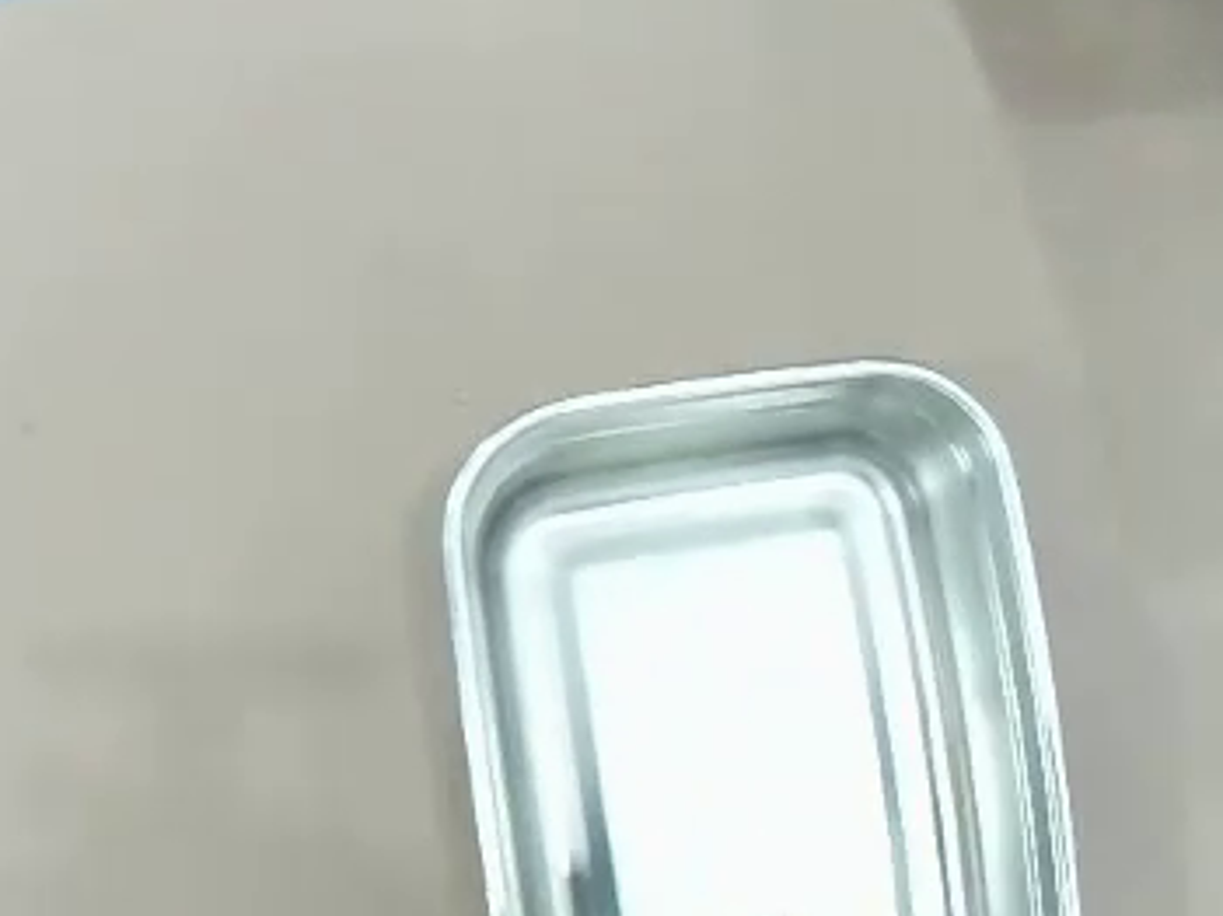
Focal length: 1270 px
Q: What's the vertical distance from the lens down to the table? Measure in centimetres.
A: 32.0 cm.
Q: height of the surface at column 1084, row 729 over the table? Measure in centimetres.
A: 0.0 cm.
